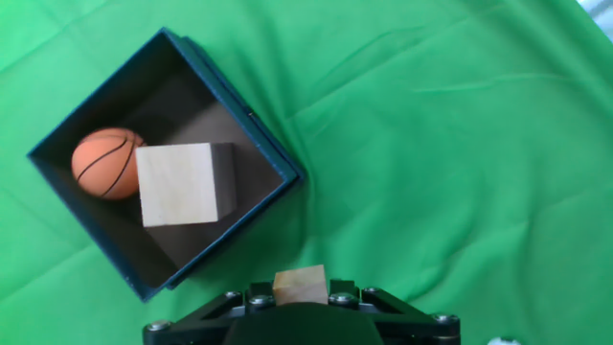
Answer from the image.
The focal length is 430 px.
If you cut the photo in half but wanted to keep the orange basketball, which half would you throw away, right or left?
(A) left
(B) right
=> (B)
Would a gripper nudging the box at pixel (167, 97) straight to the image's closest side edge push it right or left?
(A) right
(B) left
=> (B)
